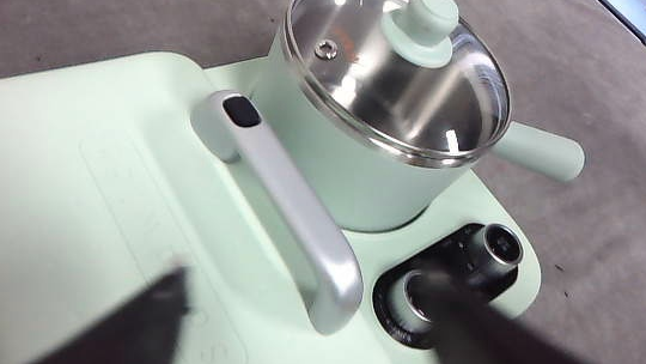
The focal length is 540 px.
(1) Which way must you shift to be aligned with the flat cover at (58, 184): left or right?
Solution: Left.
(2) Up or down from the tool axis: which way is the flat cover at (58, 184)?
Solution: Down.
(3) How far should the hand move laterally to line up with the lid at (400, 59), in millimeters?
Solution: 55 millimetres right.
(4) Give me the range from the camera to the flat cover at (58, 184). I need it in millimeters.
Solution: 273 millimetres.
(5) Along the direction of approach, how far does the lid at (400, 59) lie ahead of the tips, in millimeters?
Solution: 218 millimetres.
